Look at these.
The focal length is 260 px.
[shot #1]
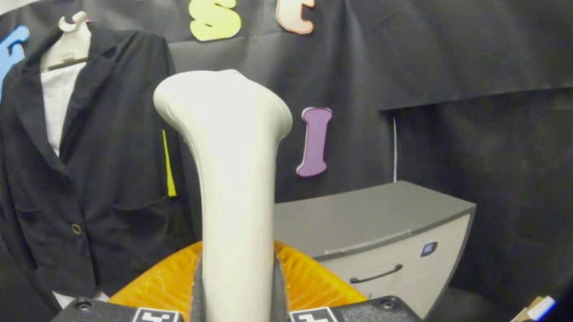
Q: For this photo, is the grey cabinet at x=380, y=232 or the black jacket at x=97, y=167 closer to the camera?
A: black jacket
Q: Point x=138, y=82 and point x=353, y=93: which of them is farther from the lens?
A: point x=353, y=93
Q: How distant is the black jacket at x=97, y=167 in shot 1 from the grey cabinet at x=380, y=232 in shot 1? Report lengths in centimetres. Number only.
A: 53.5
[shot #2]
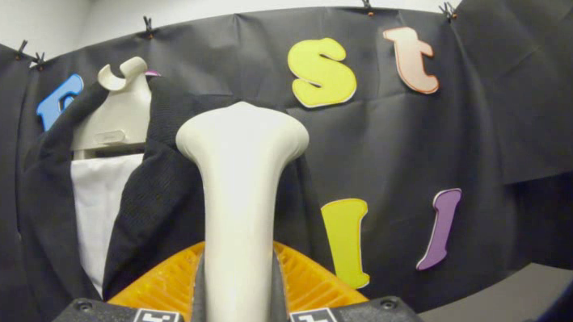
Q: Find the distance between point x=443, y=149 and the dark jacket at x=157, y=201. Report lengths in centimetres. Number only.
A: 77.4
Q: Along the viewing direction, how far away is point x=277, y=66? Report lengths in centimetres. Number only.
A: 71.8
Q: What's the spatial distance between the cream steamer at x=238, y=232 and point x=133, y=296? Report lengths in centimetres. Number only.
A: 5.9
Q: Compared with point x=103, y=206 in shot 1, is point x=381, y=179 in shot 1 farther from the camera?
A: Yes
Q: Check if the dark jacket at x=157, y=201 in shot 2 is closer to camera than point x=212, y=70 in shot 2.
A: Yes
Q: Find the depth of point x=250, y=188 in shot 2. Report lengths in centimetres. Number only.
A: 12.9
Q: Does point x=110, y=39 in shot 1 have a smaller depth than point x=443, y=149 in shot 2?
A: Yes
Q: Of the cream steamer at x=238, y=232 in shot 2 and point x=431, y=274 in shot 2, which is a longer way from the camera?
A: point x=431, y=274 in shot 2
